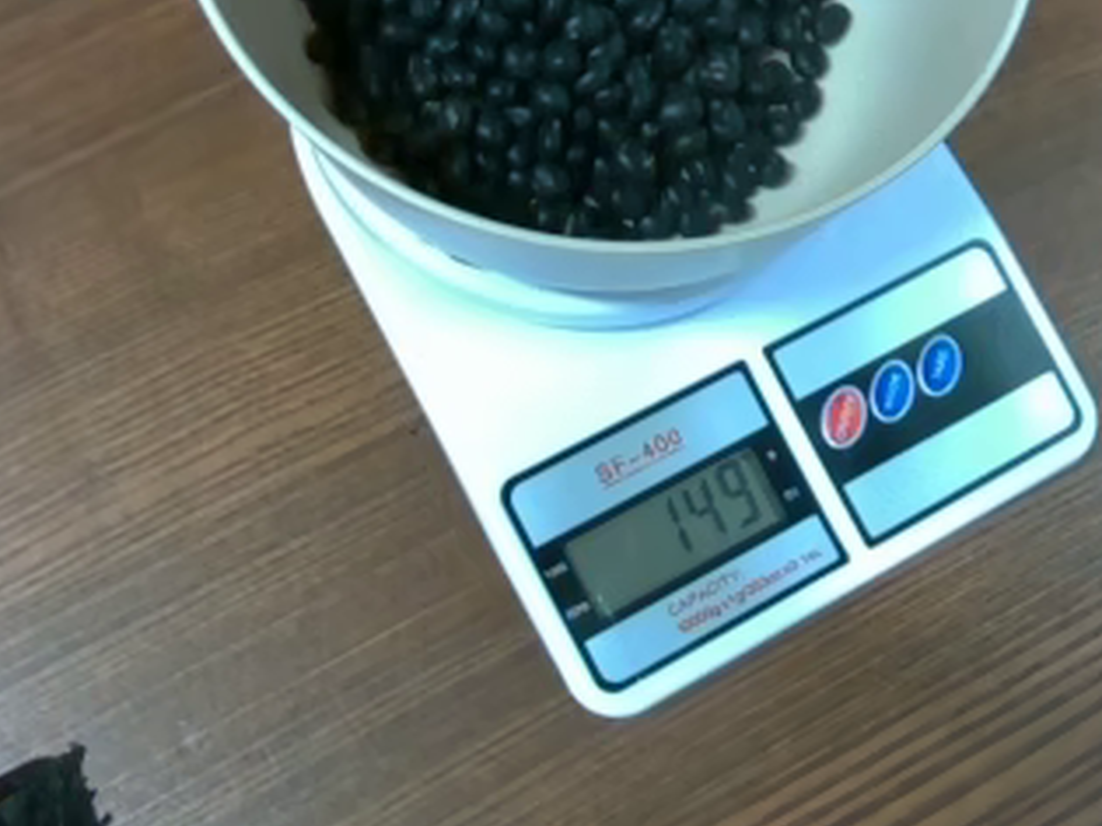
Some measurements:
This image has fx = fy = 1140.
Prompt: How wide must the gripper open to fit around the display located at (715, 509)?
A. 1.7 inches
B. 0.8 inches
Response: B

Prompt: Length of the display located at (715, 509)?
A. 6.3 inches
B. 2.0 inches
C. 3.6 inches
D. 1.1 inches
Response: B

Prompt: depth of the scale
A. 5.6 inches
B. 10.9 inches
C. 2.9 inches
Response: B

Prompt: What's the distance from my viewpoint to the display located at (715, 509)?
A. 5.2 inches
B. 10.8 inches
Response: B

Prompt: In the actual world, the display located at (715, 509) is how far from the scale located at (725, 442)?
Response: 0.6 inches

